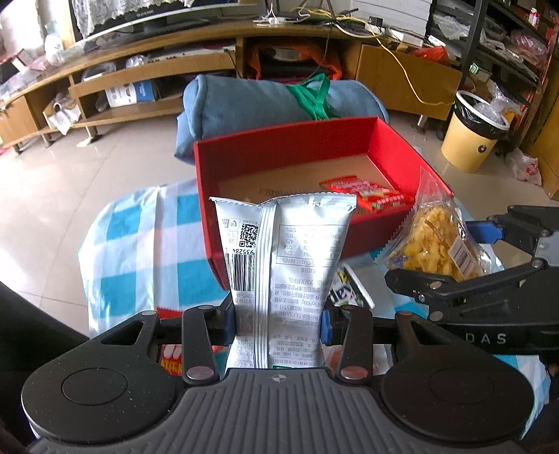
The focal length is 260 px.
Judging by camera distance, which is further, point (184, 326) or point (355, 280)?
point (355, 280)

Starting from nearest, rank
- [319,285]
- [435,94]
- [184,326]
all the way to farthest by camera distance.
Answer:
[184,326]
[319,285]
[435,94]

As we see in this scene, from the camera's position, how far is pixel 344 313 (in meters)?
0.103

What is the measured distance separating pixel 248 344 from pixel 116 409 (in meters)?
0.085

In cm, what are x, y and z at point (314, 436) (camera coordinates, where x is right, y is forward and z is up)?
(0.7, 4.0, -4.0)

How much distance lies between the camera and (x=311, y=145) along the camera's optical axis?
37.0 centimetres

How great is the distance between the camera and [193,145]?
315 mm

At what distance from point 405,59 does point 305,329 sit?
940 mm

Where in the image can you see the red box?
(206, 167)

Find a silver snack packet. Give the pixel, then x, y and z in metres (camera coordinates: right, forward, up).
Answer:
(283, 251), at (0.002, 0.117, -0.007)

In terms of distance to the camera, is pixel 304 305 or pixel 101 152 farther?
pixel 101 152

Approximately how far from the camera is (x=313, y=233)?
0.382ft

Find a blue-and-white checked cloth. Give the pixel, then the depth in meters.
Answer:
[140, 244], 0.303 meters

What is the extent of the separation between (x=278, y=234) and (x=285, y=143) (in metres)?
0.272

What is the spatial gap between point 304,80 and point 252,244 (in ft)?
2.905

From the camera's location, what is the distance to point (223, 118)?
0.329m

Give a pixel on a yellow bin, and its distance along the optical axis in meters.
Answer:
(468, 136), 0.747 meters

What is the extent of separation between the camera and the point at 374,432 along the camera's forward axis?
3.9cm

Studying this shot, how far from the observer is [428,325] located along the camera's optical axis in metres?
0.080

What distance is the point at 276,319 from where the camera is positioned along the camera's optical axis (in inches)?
4.64

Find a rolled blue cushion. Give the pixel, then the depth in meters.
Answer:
[245, 101], 0.351 meters

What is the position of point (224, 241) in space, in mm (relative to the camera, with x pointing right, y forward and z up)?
(-27, 124, -3)
